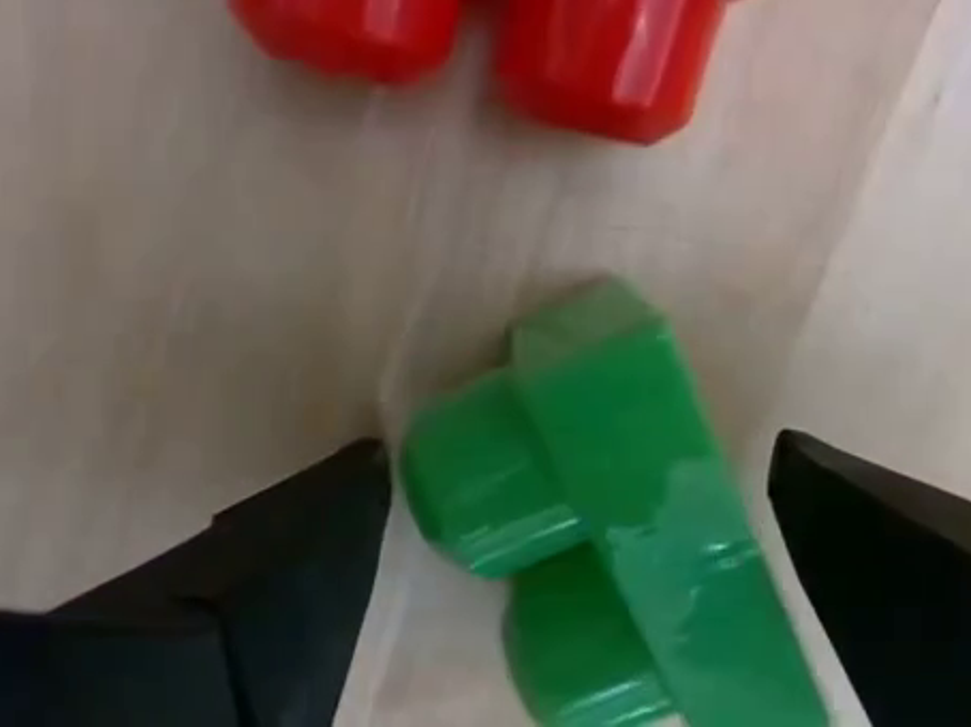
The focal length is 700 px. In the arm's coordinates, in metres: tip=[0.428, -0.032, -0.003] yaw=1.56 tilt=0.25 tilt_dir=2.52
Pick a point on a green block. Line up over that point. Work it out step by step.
Green block: at (649, 578)
Where the gripper would land: (581, 464)
Gap right in the image: about 0.002 m
Gap up in the image: about -0.006 m
Image right, in the arm's axes = (cos(yaw), sin(yaw)) = (cos(1.56), sin(1.56)) = (0.011, 1.000)
Image up, in the arm's axes = (-sin(yaw), cos(yaw)) = (-1.000, 0.011)
Move = gap right * image right + gap up * image up = 0.002 * (0.011, 1.000) + (-0.006) * (-1.000, 0.011) = (0.006, 0.002) m
Goal = tip + move = (0.428, -0.032) + (0.006, 0.002) = (0.434, -0.030) m
Length of the move = sqrt(0.006^2 + 0.002^2) = 0.006 m
Already lined up (within 0.02 m)? 0.006 < 0.02, so yes
